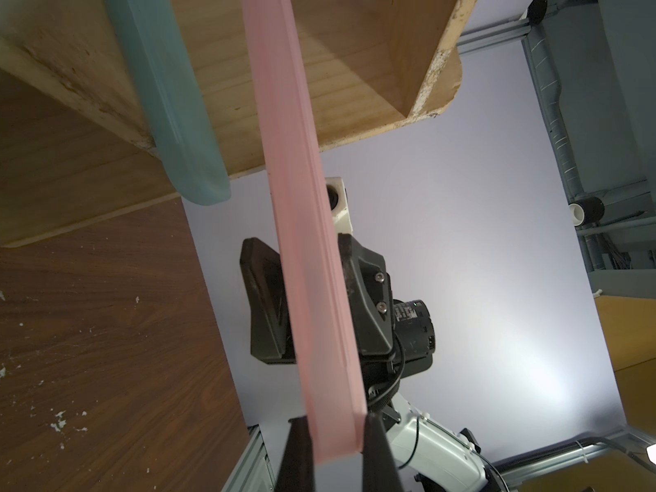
The point at (168, 438) vs the point at (620, 241), which is nearer the lens? Format: JSON Answer: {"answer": "point at (168, 438)"}
Can you tell how far the point at (379, 385) is from the camera (inches)? Round it. Format: JSON Answer: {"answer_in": 11}
Estimate the camera's range to the point at (340, 207). Measure in inches. Round it. Format: JSON Answer: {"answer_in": 9}
How far off is the point at (465, 370) from whoever took this picture (inches)? Round it. Format: JSON Answer: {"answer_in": 26}
